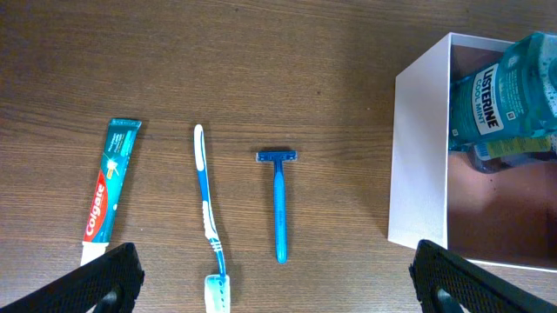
Input: is the toothpaste tube at pixel (123, 127) right of your jaws? Answer in JSON.
Output: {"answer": false}
Input: Toward which side of the frame must the toothbrush at pixel (218, 282) be moved to get to the toothpaste tube at pixel (123, 127)? Say left or right. Answer in JSON.
Output: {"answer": "left"}
Input: In image coordinates, must the toothpaste tube at pixel (123, 127) move up or down to reach the toothbrush at pixel (218, 282)? Answer in JSON.
Output: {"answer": "down"}
